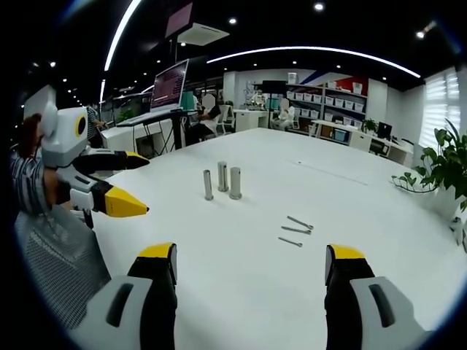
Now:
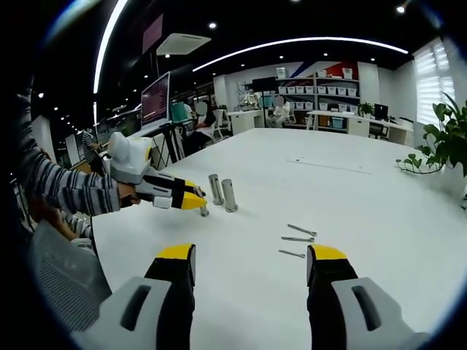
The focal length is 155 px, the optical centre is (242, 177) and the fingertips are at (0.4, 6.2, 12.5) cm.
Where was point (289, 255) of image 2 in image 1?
[287, 242]
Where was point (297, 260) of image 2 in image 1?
[294, 248]
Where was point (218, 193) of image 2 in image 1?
[224, 180]
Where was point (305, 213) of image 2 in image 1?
[304, 209]
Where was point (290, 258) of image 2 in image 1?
[288, 245]
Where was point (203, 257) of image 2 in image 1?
[205, 236]
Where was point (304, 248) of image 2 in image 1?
[302, 238]
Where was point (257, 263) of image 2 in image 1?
[257, 247]
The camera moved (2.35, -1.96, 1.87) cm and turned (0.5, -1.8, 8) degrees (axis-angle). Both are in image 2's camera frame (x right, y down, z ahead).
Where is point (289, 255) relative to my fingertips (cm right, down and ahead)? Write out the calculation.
In image 1: (287, 242)
Lens distortion: too large to triangulate
Depth by eye ~ 19.6 cm
Right of the camera ~ 6.7 cm
Down from the camera ~ 11.2 cm
Offset = (right, down, depth) - fingertips = (6.7, 11.2, 19.6) - (0.4, 6.2, 12.5) = (6.3, 5.0, 7.1) cm
Between the fingers? no
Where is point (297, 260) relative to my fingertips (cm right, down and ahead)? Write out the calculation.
In image 1: (294, 248)
Lens distortion: too large to triangulate
Depth by eye ~ 18.5 cm
Right of the camera ~ 7.7 cm
Down from the camera ~ 11.6 cm
Offset = (right, down, depth) - fingertips = (7.7, 11.6, 18.5) - (0.4, 6.2, 12.5) = (7.3, 5.4, 6.0) cm
Between the fingers? no
